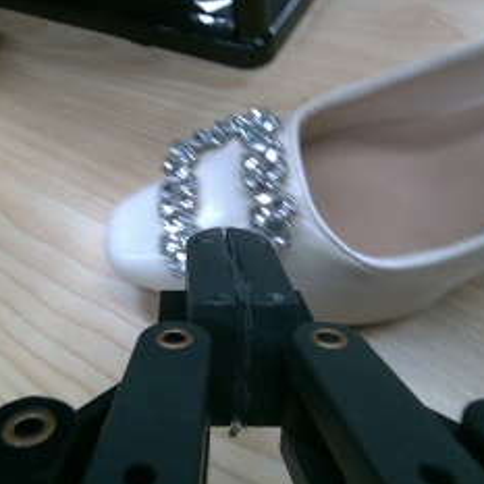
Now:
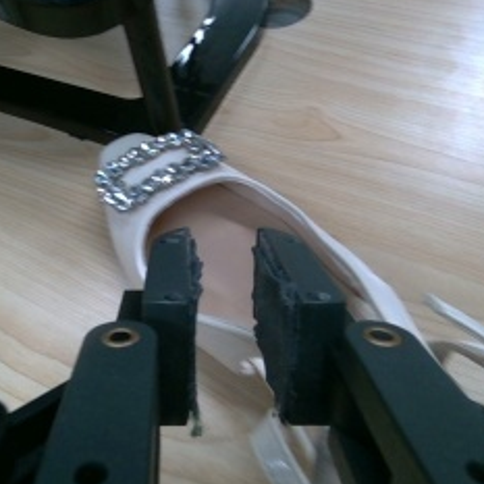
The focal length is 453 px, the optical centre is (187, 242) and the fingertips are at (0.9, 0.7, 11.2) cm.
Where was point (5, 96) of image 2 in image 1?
[58, 0]
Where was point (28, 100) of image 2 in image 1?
[85, 4]
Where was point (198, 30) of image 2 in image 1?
out of view
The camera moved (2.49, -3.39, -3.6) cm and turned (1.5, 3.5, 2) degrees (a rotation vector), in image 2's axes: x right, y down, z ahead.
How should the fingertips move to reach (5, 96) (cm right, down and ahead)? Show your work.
Match in image 1: (58, 0)
Lens distortion: small
With the camera's turn undone = (58, 0) rotated by (-1.5, -3.5, -2) degrees = (21, 16)
Disparity in y = 16 - 96 = -80 px
Pixels from centre = 16 - 242 = -226 px
Depth = (focal length * move down - pixels from centre * move ahead) / disparity = (453 * (-3.39) - (-226) * (-3.6)) / (-80) = (-1535.67 - 813.6) / (-80) = -2349.27 / (-80) = 29.4 cm
Right of the camera = (x - centre x) * depth / focal length = (5 - 187) * 29.4 / 453 = -11.8 cm
Down from the camera = (y - centre y) * depth / focal length = (96 - 242) * 29.4 / 453 = -9.5 cm
From the fingertips = (right, down, depth) - fingertips = (-11.8, -9.5, 29.4) - (0.9, 0.7, 11.2) = (-12.7, -10.2, 18.2) cm
Between the fingers? no
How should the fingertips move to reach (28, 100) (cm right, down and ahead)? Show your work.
Match in image 1: (85, 4)
Lens distortion: small
With the camera's turn undone = (85, 4) rotated by (-1.5, -3.5, -2) degrees = (49, 19)
Disparity in y = 19 - 100 = -81 px
Pixels from centre = 19 - 242 = -223 px
Depth = (focal length * move down - pixels from centre * move ahead) / disparity = (453 * (-3.39) - (-223) * (-3.6)) / (-81) = (-1535.67 - 802.8) / (-81) = -2338.47 / (-81) = 28.9 cm
Right of the camera ≈ -10.3 cm
Down from the camera ≈ -9.1 cm
From the fingertips = (right, down, depth) - fingertips = (-10.3, -9.1, 28.9) - (0.9, 0.7, 11.2) = (-11.2, -9.8, 17.7) cm
Between the fingers? no
